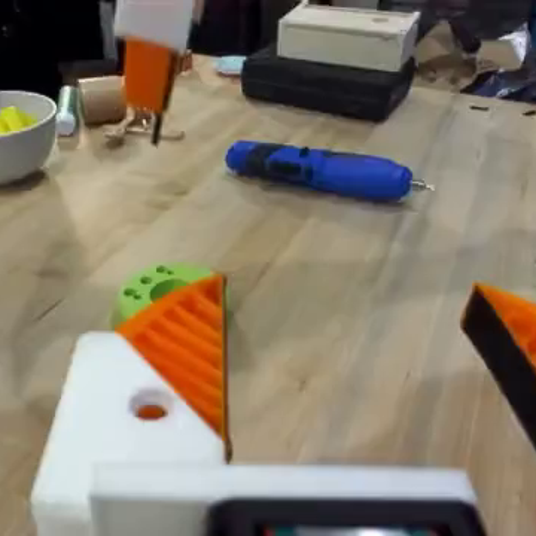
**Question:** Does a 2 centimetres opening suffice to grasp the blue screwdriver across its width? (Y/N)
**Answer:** N

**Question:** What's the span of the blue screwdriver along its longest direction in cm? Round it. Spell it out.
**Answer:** twenty-three centimetres

